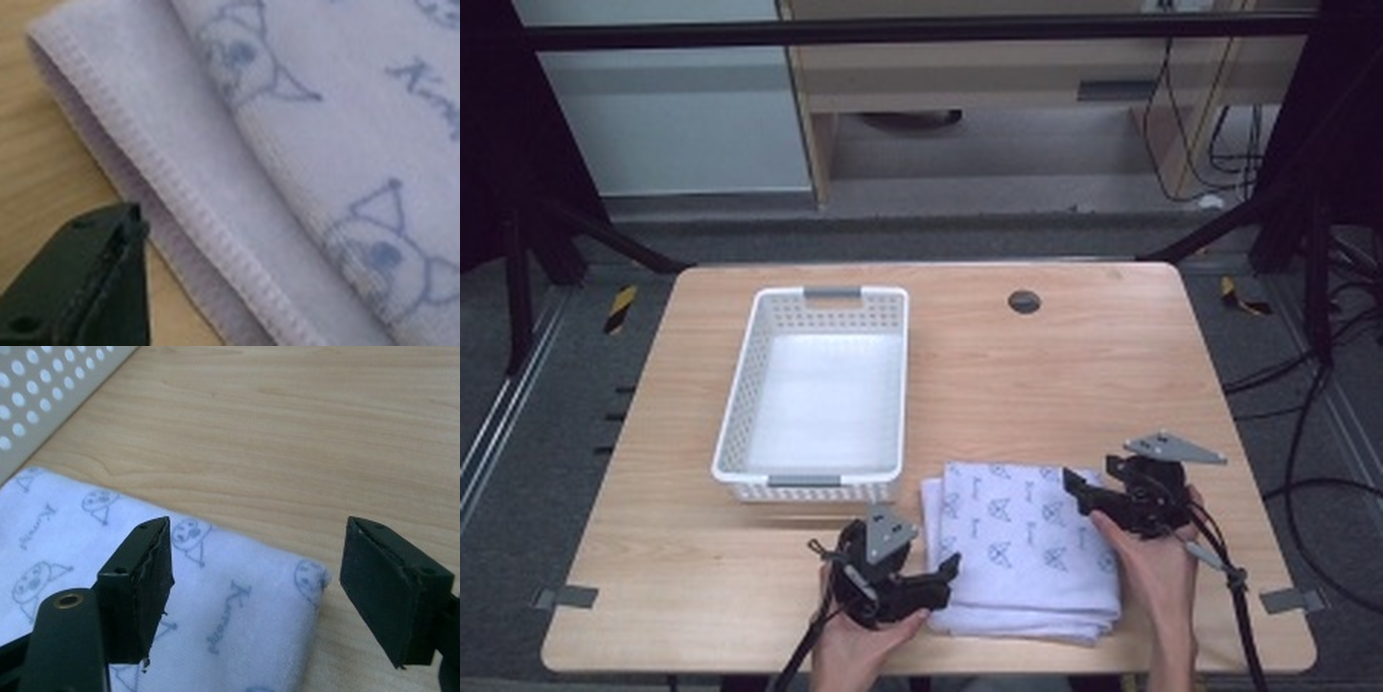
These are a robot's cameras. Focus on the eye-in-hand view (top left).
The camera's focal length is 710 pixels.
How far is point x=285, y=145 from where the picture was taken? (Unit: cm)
around 13.4 cm
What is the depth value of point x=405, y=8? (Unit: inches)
around 6.3 in
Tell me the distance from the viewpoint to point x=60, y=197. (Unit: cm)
around 15.3 cm
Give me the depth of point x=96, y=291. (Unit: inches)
around 3.1 in
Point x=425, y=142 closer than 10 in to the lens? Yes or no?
yes
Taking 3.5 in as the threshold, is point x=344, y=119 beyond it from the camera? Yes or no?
yes
